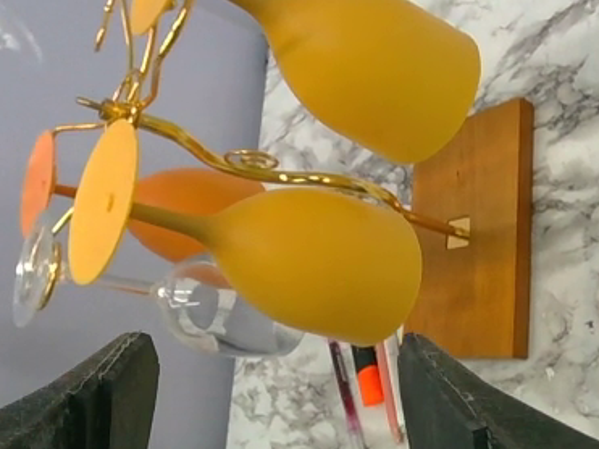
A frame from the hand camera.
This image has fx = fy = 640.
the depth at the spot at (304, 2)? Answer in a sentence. The picture puts the spot at (304, 2) at a depth of 12.5 inches.
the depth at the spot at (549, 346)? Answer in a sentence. The picture puts the spot at (549, 346) at a depth of 18.3 inches.
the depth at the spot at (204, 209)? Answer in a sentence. The picture puts the spot at (204, 209) at a depth of 18.4 inches.
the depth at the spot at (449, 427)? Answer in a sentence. The picture puts the spot at (449, 427) at a depth of 3.7 inches.
